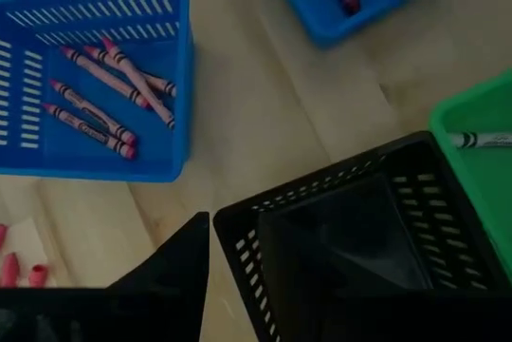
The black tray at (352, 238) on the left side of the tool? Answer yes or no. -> No.
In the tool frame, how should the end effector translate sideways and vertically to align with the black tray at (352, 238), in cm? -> To center the black tray at (352, 238) on the tool axis, the gripper moves 8.0 cm to the right and 5.0 cm down.
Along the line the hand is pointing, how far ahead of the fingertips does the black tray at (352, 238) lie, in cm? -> For the fingertips to be even with the black tray at (352, 238), the arm must advance 7.3 cm.
